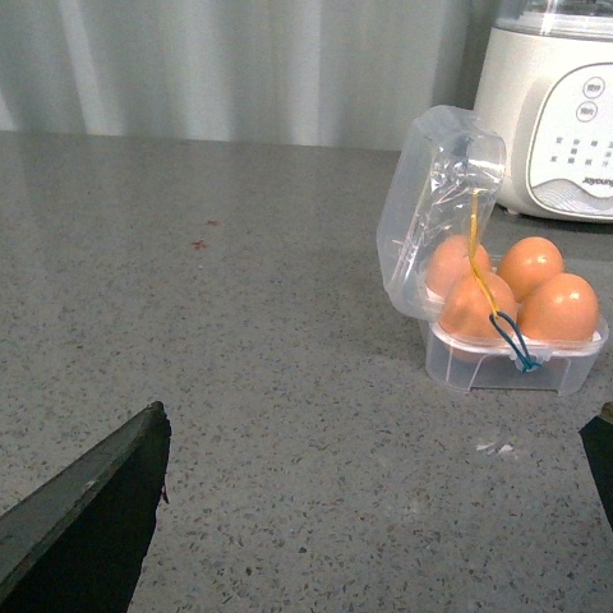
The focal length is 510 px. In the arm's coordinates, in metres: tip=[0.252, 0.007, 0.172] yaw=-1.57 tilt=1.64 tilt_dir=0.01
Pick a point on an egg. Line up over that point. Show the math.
Egg: at (560, 312)
Spot straight below the gripper: below the image
Gap right in the image ≈ 0.110 m
Gap up in the image ≈ 0.155 m
Image right, in the arm's axes = (cos(yaw), sin(yaw)) = (cos(-1.57), sin(-1.57)) = (0.001, -1.000)
Image up, in the arm's axes = (-sin(yaw), cos(yaw)) = (1.000, 0.001)
Move = gap right · image right + gap up · image up = 0.110 · (0.001, -1.000) + 0.155 · (1.000, 0.001) = (0.155, -0.110) m
New position = tip + move = (0.252, 0.007) + (0.155, -0.110) = (0.407, -0.103) m
Distance to move = √(0.155² + (-0.110)²) = 0.190 m
Lined up already (within 0.02 m)? 0.190 ≥ 0.02, so no
